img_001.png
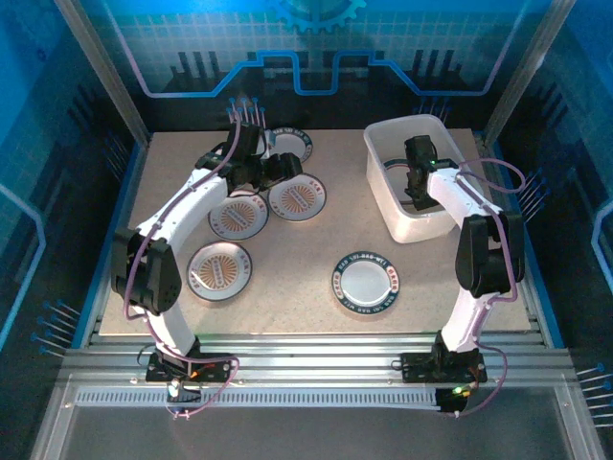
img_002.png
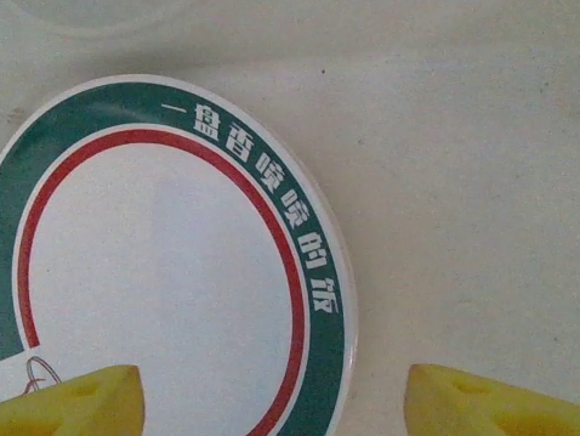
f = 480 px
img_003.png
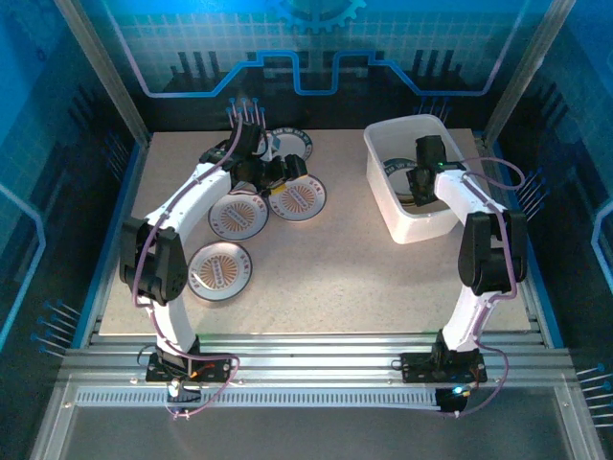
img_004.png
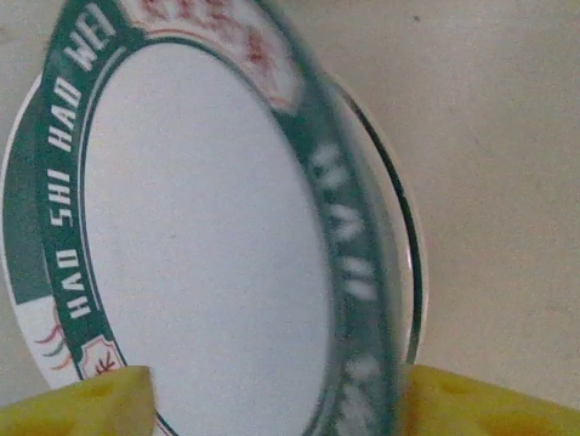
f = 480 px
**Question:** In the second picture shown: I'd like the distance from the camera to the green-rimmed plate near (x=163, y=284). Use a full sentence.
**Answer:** The z-distance from the camera to the green-rimmed plate near (x=163, y=284) is 20.0 centimetres.

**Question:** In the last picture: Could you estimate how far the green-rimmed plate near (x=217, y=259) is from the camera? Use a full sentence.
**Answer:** From where the picture was taken, the green-rimmed plate near (x=217, y=259) is about 16.9 centimetres away.

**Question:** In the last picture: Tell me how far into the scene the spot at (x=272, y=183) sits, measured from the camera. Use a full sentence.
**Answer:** The z-distance from the camera to the spot at (x=272, y=183) is 15.3 centimetres.

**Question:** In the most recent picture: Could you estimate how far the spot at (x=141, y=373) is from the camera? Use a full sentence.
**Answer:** Measured from the camera, the spot at (x=141, y=373) is 8.5 centimetres away.

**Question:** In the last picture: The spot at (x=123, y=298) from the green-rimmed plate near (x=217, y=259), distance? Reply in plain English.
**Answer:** Straight-line distance, the spot at (x=123, y=298) to the green-rimmed plate near (x=217, y=259): 5.2 centimetres.

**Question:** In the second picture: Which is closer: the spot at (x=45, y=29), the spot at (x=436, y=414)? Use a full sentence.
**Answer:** Between the spot at (x=45, y=29) and the spot at (x=436, y=414), the one more in the foreground is the spot at (x=436, y=414).

